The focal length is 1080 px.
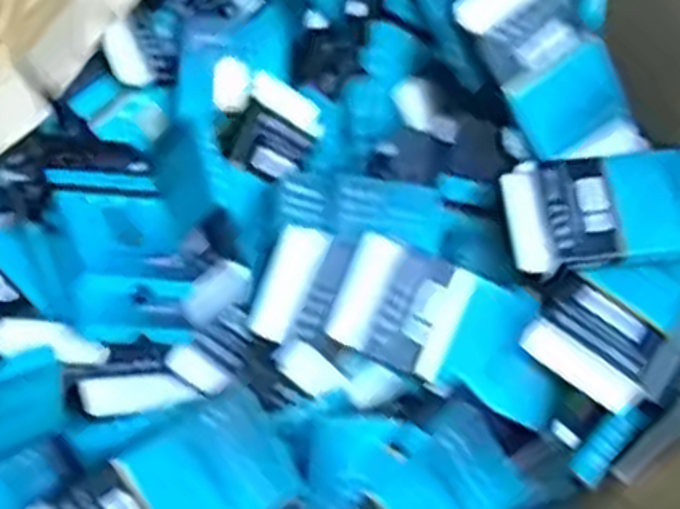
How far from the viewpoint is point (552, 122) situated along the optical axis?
2.520ft

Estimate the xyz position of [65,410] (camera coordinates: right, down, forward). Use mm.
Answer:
(-180, 102, 691)

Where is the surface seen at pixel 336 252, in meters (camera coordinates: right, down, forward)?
(-0.002, 0.000, 0.701)

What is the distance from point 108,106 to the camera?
2.606 feet

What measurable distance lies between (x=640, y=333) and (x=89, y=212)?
370 mm

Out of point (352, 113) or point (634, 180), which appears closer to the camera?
point (634, 180)

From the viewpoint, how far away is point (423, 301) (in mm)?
693

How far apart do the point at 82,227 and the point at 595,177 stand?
337mm

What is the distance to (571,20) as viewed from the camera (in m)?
0.77

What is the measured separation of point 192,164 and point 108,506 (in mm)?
242

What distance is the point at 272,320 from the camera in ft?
2.26

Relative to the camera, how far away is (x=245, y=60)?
32.37 inches

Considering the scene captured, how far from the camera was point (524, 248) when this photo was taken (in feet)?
2.33

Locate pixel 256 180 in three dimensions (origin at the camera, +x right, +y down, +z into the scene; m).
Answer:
(-0.058, -0.050, 0.750)

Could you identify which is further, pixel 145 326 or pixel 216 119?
pixel 216 119

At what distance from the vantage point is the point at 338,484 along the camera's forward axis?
0.66 metres

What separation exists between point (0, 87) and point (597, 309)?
0.42 meters

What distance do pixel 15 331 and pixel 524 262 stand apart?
0.32 meters

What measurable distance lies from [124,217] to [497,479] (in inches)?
11.80

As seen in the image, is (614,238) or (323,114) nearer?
(614,238)

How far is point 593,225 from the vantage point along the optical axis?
0.71 meters
